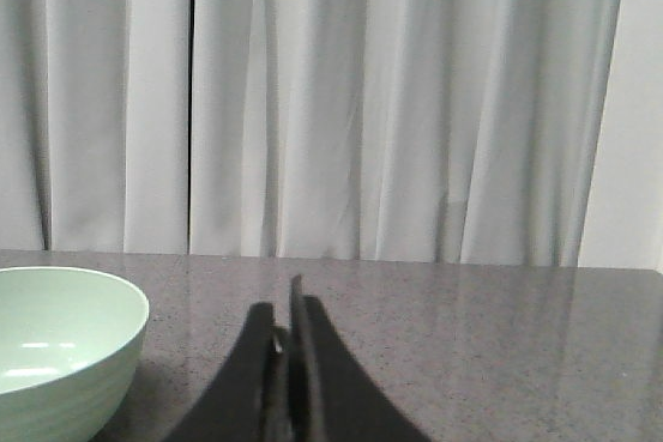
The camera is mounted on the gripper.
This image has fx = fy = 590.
Robot, how far are your fingertips from the green bowl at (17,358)?
Options: 0.443 m | 0.739 m | 1.233 m | 0.265 m
0.443 m
